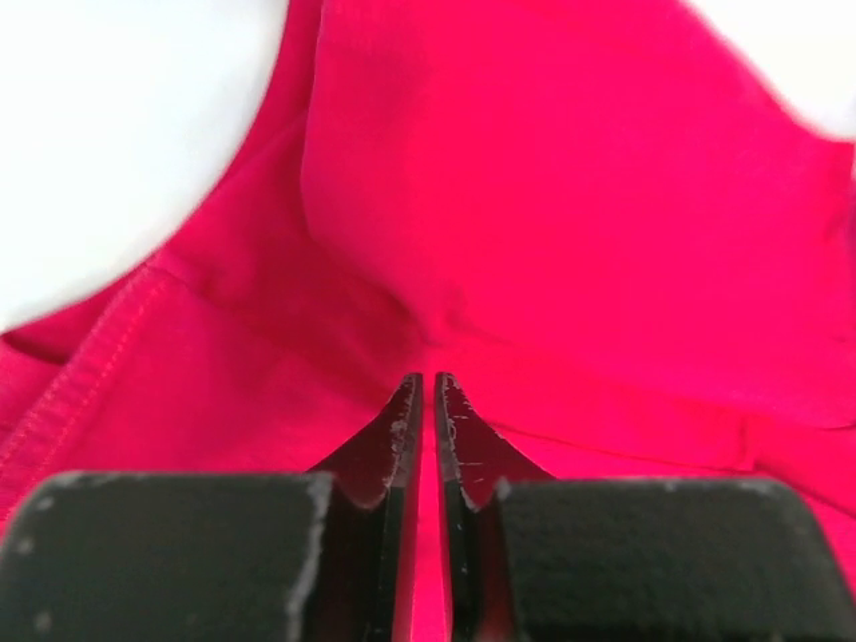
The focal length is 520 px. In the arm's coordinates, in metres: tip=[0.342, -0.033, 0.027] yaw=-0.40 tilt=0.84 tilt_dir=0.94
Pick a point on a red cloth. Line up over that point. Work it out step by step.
Red cloth: at (575, 199)
Spot straight below the gripper: (425, 386)
Offset right in the picture: about 0.046 m
Offset up in the picture: about 0.054 m
Picture right, in the arm's axes = (cos(yaw), sin(yaw)) = (cos(-0.40), sin(-0.40)) = (0.921, -0.389)
Picture up, in the arm's axes = (-sin(yaw), cos(yaw)) = (0.389, 0.921)
Move = offset right * picture right + offset up * picture up = 0.046 * (0.921, -0.389) + 0.054 * (0.389, 0.921) = (0.063, 0.032) m
New position = tip + move = (0.342, -0.033) + (0.063, 0.032) = (0.405, -0.001) m
Length of the move = sqrt(0.063^2 + 0.032^2) = 0.071 m
Lined up to begin with (within 0.02 m)? 0.071 >= 0.02, so no
